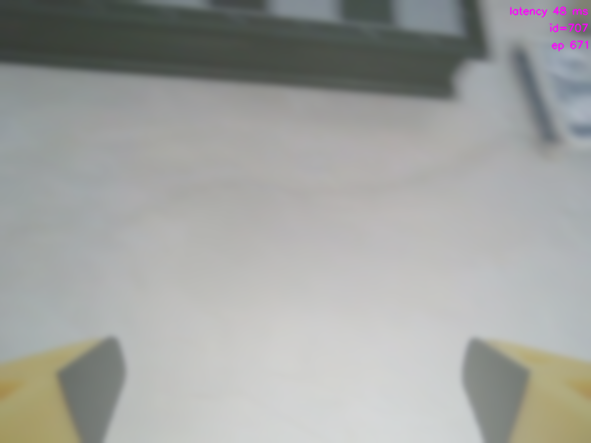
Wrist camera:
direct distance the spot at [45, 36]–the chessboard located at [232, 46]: 10.9cm
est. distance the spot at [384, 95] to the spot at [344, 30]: 5.7cm
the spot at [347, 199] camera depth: 22.8cm
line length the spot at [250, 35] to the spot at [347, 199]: 11.4cm
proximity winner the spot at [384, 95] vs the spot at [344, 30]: the spot at [344, 30]
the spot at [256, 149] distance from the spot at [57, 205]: 12.0cm
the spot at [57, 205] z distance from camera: 20.5cm
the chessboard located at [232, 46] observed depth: 21.9cm
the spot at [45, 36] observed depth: 21.1cm
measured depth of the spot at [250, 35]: 21.2cm
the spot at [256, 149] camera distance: 23.1cm
